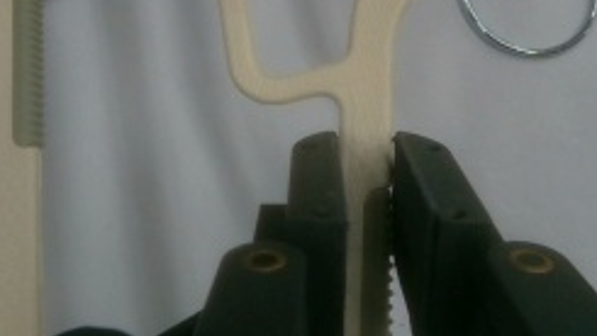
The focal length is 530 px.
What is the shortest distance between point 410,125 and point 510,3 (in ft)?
0.178

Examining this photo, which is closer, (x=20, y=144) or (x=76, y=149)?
(x=20, y=144)

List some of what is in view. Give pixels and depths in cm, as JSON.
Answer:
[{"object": "loose-looking hook", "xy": [539, 52], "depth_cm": 16.5}]

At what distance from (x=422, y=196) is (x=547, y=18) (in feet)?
0.398

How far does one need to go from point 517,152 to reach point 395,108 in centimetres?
4.0

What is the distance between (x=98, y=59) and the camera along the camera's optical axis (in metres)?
0.162

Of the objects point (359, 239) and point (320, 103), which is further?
point (320, 103)

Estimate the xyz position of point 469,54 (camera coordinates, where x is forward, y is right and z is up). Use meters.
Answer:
(0.165, 0.054, 0.036)

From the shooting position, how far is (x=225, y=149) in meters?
0.159

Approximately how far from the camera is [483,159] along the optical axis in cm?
16.0

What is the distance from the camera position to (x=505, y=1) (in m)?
0.168

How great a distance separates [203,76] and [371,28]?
0.076 meters

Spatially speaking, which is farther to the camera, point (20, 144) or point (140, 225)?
point (140, 225)

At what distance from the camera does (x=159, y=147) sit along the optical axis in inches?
6.24

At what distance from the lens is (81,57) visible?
0.531 feet

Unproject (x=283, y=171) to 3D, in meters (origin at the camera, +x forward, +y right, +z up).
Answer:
(0.158, -0.004, -0.001)

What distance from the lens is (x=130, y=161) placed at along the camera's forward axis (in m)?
0.158

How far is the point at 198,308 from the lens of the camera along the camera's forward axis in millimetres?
152
